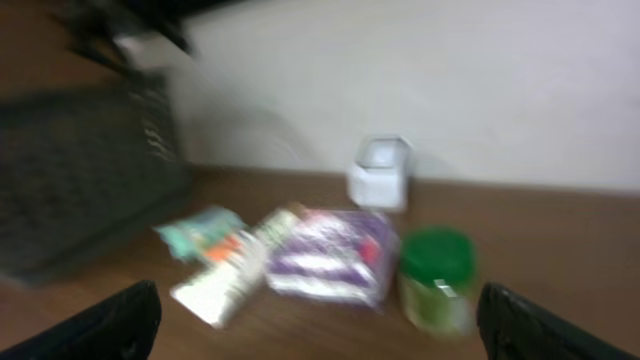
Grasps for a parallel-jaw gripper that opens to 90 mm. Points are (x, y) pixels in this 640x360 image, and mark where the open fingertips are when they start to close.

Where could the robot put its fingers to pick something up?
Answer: [[389, 270], [487, 277]]

